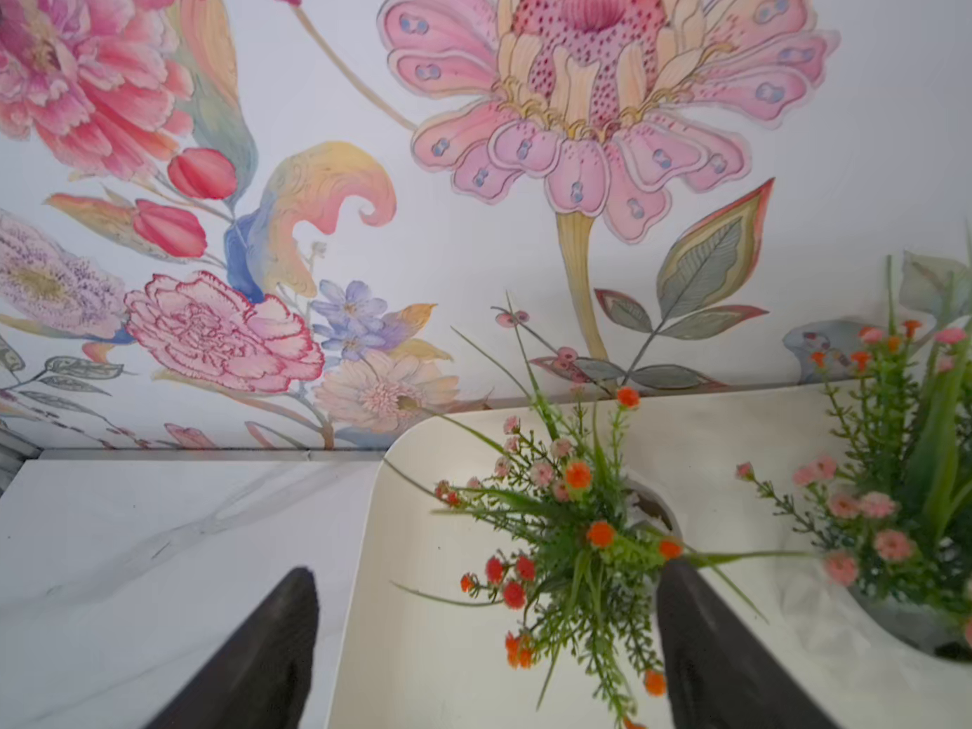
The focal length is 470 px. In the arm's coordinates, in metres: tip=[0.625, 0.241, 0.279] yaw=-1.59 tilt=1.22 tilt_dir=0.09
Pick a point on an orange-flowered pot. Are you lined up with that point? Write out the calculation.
Orange-flowered pot: pixel (580, 549)
Where the gripper would land if it went straight down: (601, 727)
Error right in the image ≈ 0.012 m (measured in the arm's xy plane; from this camera angle, the point appears left of the landing spot)
Error up in the image ≈ 0.042 m
Image right, in the arm's axes = (cos(yaw), sin(yaw)) = (cos(-1.59), sin(-1.59)) = (-0.019, -1.000)
Image up, in the arm's axes = (-sin(yaw), cos(yaw)) = (1.000, -0.019)
Move = error right × image right + error up × image up = 0.012 × (-0.019, -1.000) + 0.042 × (1.000, -0.019) = (0.042, -0.013) m
Goal = tip + move = (0.625, 0.241) + (0.042, -0.013) = (0.667, 0.228) m
Length of the move = √(0.042² + (-0.013)²) = 0.044 m
Lined up (within 0.02 m)? 0.044 ≥ 0.02, so no
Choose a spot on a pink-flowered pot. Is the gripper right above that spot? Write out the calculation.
Pink-flowered pot: pixel (959, 513)
Where the gripper would land if it went straight down: (601, 727)
Error right in the image ≈ 0.151 m
Error up in the image ≈ 0.046 m
Image right, in the arm's axes = (cos(yaw), sin(yaw)) = (cos(-1.59), sin(-1.59)) = (-0.019, -1.000)
Image up, in the arm's axes = (-sin(yaw), cos(yaw)) = (1.000, -0.019)
Move = error right × image right + error up × image up = 0.151 × (-0.019, -1.000) + 0.046 × (1.000, -0.019) = (0.043, -0.152) m
Goal = tip + move = (0.625, 0.241) + (0.043, -0.152) = (0.668, 0.089) m
Length of the move = √(0.043² + (-0.152)²) = 0.158 m
Lined up (within 0.02 m)? 0.158 ≥ 0.02, so no
